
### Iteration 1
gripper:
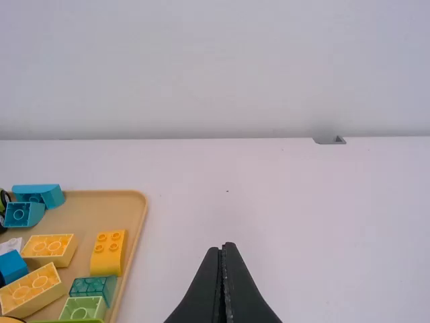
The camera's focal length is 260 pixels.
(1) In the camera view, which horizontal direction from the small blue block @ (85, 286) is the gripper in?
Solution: right
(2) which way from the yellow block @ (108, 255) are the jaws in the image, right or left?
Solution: right

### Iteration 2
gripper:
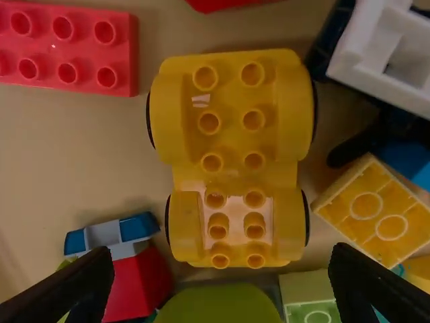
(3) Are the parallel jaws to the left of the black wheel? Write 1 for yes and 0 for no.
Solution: 0
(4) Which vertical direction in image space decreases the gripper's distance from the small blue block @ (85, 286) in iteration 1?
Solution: down
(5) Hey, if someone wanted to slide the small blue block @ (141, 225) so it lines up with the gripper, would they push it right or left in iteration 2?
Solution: right
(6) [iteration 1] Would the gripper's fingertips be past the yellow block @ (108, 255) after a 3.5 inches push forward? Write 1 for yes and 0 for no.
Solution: 0
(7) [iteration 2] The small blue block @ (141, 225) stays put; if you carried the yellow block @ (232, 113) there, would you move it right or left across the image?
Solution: left
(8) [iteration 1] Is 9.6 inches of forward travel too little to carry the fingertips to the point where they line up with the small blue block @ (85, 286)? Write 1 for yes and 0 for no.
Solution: 0
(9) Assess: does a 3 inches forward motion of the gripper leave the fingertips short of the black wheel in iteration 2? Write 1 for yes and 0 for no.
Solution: 0
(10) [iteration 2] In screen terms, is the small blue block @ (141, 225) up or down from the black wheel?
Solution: down
